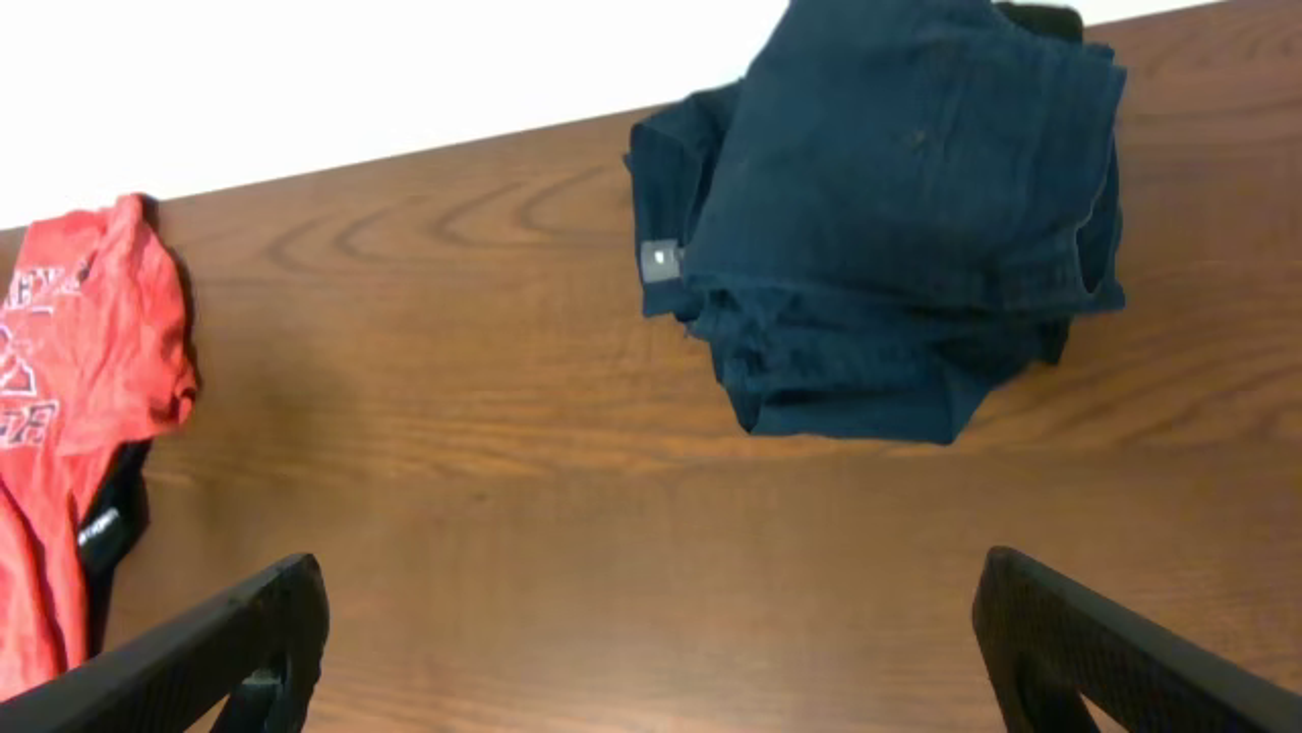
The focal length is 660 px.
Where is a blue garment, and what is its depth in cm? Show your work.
Location: (879, 210)
Opposite edges: (635, 221), (1119, 221)
Span in the image = 1119 − 635 = 484 px
Physical span ≈ 32.6 cm
Distance = focal length × physical span / span in the image = 660 × 32.6 / 484 = 44.5 cm
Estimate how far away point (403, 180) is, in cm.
68.8
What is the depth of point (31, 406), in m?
0.668
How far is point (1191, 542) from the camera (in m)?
0.387
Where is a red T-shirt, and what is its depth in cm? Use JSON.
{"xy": [96, 369], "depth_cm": 65.9}
